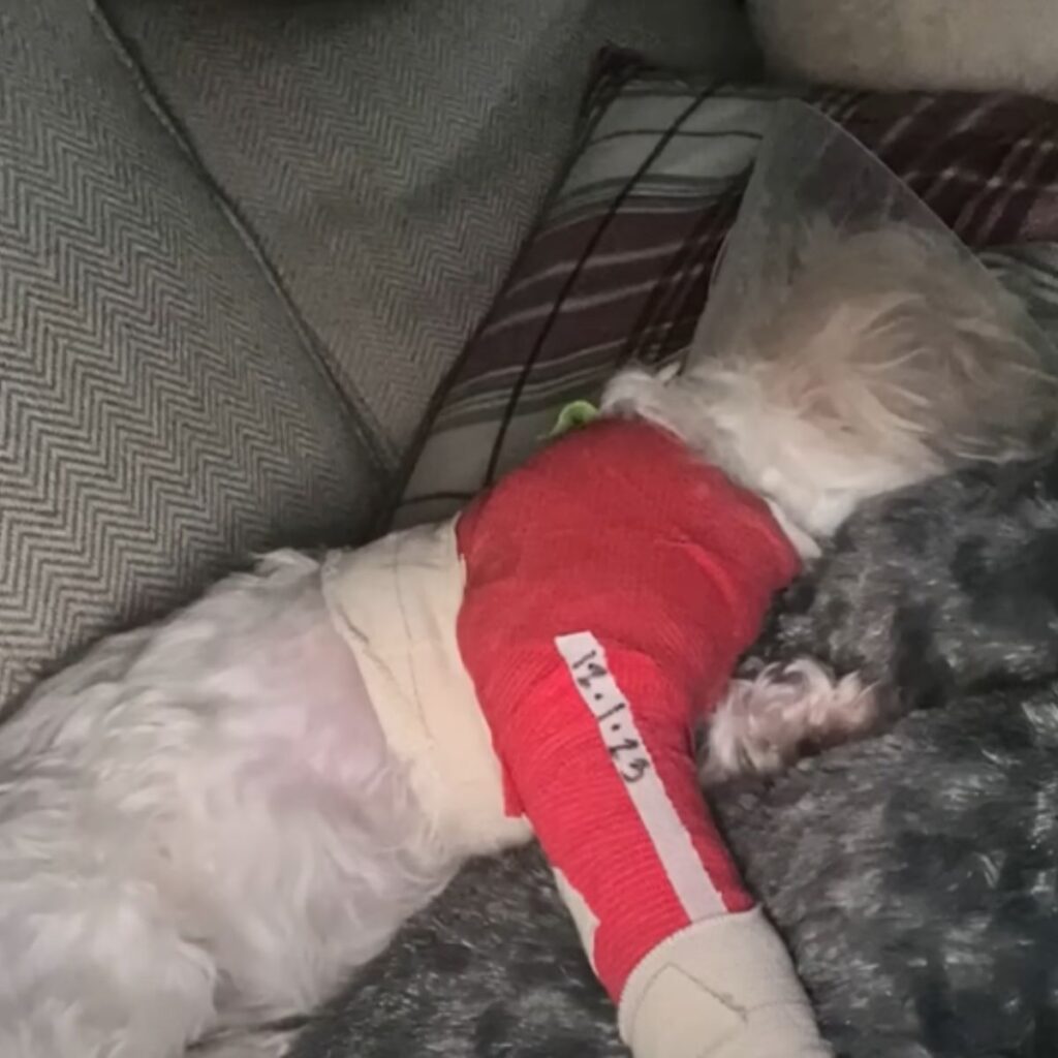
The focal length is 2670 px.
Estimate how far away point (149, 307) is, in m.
1.26
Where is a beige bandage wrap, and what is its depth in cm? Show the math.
Location: (425, 679)
Endpoints: (380, 539), (481, 850)
Size in the image = √((481 - 380)² + (850 - 539)²) = 327 px
Physical size ≈ 14.7 cm
Depth = focal length · physical size / size in the image = 2670 · 14.7 / 327 = 120.0 cm
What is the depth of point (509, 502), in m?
1.20
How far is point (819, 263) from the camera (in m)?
1.17
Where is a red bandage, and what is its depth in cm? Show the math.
Location: (618, 663)
Endpoints: (610, 423), (618, 994)
Size in the image = √((618 - 610)² + (994 - 423)²) = 571 px
Physical size ≈ 24.6 cm
Depth = focal length · physical size / size in the image = 2670 · 24.6 / 571 = 115.0 cm
